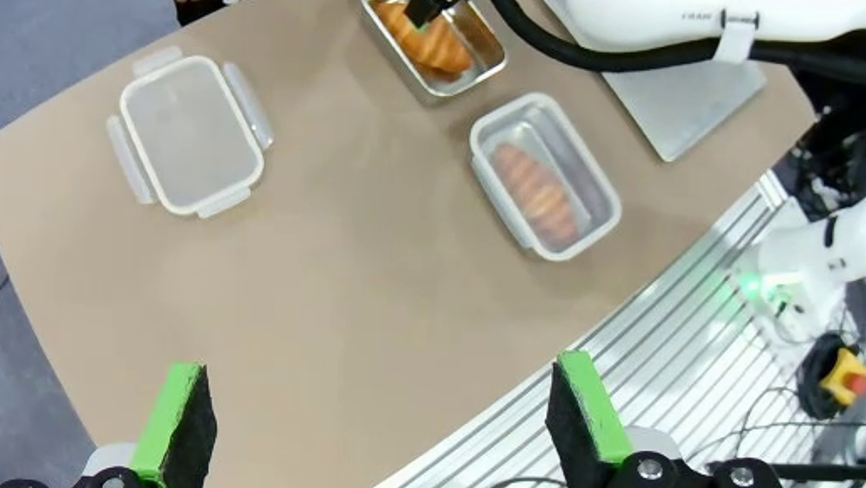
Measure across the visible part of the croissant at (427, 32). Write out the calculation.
Physical size ≈ 6.7 cm
Edges: (403, 51), (445, 19)
Size in the image = sqrt((445 - 403)^2 + (51 - 19)^2) = 53 px
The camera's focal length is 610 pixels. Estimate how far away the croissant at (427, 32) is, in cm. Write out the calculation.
Distance from the camera = focal length * physical size / size in the image = 610 * 6.7 / 53 = 77.1 cm
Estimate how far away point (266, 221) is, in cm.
69.0
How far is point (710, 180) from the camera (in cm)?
80.5
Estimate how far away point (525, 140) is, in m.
0.768
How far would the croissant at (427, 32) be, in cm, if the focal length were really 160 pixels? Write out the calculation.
Distance from the camera = focal length * physical size / size in the image = 160 * 6.7 / 53 = 20.2 cm
